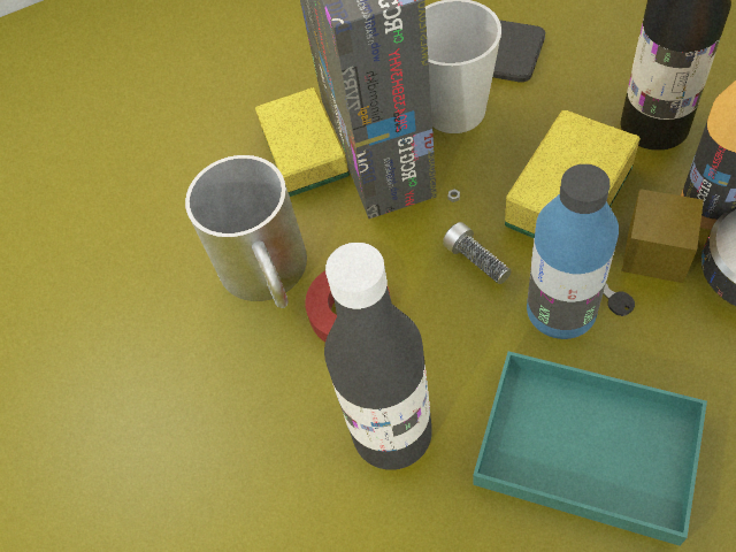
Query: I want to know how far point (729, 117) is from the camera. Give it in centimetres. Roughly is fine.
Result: Around 58 cm
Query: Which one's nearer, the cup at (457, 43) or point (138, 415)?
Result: Point (138, 415)
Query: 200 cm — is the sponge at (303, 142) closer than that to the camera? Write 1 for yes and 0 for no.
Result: 1
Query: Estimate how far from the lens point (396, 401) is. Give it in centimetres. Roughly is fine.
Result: Around 50 cm
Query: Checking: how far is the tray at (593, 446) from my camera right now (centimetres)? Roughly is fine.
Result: Around 59 cm
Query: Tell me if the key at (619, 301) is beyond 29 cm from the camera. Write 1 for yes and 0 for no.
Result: 1
